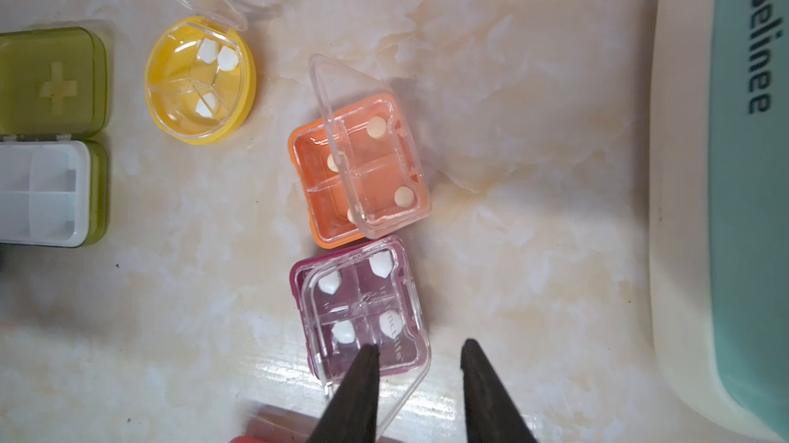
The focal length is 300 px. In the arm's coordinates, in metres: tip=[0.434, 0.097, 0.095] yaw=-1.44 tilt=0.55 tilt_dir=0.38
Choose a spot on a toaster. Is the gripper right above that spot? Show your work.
Toaster: at (767, 209)
Where the gripper would land: (444, 295)
Offset right in the image: about 0.115 m
Offset up in the image: about 0.046 m
Image right, in the arm's axes = (cos(yaw), sin(yaw)) = (cos(-1.44), sin(-1.44)) = (0.130, -0.991)
Image up, in the arm's axes = (-sin(yaw), cos(yaw)) = (0.991, 0.130)
Move = offset right * image right + offset up * image up = 0.115 * (0.130, -0.991) + 0.046 * (0.991, 0.130) = (0.061, -0.108) m
New position = tip + move = (0.434, 0.097) + (0.061, -0.108) = (0.495, -0.011) m
Distance to move = sqrt(0.061^2 + (-0.108)^2) = 0.124 m
Lined up (within 0.02 m)? 0.124 >= 0.02, so no
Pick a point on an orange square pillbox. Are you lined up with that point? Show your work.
Orange square pillbox: at (359, 173)
Where the gripper would land: (444, 295)
Offset right in the image: about -0.049 m
Offset up in the image: about 0.066 m
Image right, in the arm's axes = (cos(yaw), sin(yaw)) = (cos(-1.44), sin(-1.44)) = (0.130, -0.991)
Image up, in the arm's axes = (-sin(yaw), cos(yaw)) = (0.991, 0.130)
Move = offset right * image right + offset up * image up = -0.049 * (0.130, -0.991) + 0.066 * (0.991, 0.130) = (0.059, 0.057) m
New position = tip + move = (0.434, 0.097) + (0.059, 0.057) = (0.493, 0.154) m
Distance to move = sqrt(0.059^2 + 0.057^2) = 0.082 m
Lined up (within 0.02 m)? 0.082 >= 0.02, so no
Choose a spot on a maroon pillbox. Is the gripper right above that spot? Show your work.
Maroon pillbox: at (359, 307)
Where the gripper would land: (444, 295)
Offset right in the image: about -0.047 m
Offset up in the image: about -0.006 m
Image right, in the arm's axes = (cos(yaw), sin(yaw)) = (cos(-1.44), sin(-1.44)) = (0.130, -0.991)
Image up, in the arm's axes = (-sin(yaw), cos(yaw)) = (0.991, 0.130)
Move = offset right * image right + offset up * image up = -0.047 * (0.130, -0.991) + (-0.006) * (0.991, 0.130) = (-0.012, 0.046) m
New position = tip + move = (0.434, 0.097) + (-0.012, 0.046) = (0.422, 0.143) m
Distance to move = sqrt((-0.012)^2 + 0.046^2) = 0.048 m
Lined up (within 0.02 m)? 0.048 >= 0.02, so no
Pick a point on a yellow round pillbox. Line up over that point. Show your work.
Yellow round pillbox: at (200, 79)
Where the gripper would land: (444, 295)
Offset right in the image: about -0.158 m
Offset up in the image: about 0.125 m
Image right, in the arm's axes = (cos(yaw), sin(yaw)) = (cos(-1.44), sin(-1.44)) = (0.130, -0.991)
Image up, in the arm's axes = (-sin(yaw), cos(yaw)) = (0.991, 0.130)
Move = offset right * image right + offset up * image up = -0.158 * (0.130, -0.991) + 0.125 * (0.991, 0.130) = (0.103, 0.173) m
New position = tip + move = (0.434, 0.097) + (0.103, 0.173) = (0.537, 0.270) m
Distance to move = sqrt(0.103^2 + 0.173^2) = 0.201 m
Lined up to begin with (within 0.02 m)? 0.201 >= 0.02, so no
